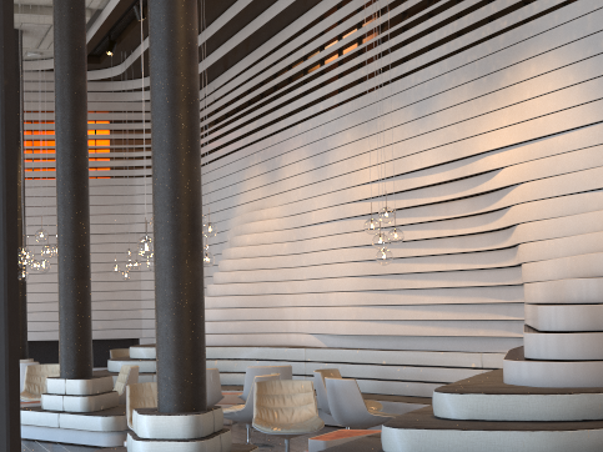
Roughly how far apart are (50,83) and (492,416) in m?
15.2

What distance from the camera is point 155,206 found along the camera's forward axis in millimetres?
8168

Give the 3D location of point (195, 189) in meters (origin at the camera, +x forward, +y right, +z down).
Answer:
(8.17, -0.79, -0.27)

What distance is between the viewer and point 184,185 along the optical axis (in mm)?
8112

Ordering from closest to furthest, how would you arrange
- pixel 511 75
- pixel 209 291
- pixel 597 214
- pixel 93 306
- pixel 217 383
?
pixel 597 214 < pixel 511 75 < pixel 217 383 < pixel 209 291 < pixel 93 306

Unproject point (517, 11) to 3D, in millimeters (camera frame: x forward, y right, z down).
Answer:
(10183, 1923, -1919)

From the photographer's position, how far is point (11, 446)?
1285 mm

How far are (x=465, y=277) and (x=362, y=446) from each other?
5081 mm

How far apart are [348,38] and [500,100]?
3716mm

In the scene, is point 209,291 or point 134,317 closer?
point 209,291

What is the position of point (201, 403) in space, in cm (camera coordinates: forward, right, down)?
(806, -74, 131)

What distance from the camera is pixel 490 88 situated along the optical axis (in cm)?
1061

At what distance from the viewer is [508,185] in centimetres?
1037

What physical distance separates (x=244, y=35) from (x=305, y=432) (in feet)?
26.4

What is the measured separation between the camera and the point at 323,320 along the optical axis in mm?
14982

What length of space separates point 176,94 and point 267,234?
7.68 m

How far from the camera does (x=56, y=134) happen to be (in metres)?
12.3

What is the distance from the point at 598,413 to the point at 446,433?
972 millimetres

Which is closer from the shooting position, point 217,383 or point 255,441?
point 255,441

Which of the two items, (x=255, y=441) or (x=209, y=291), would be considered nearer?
(x=255, y=441)

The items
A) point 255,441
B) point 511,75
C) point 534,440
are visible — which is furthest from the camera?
point 255,441

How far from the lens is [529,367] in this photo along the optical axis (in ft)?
24.1

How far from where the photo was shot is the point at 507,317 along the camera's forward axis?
11.7 meters
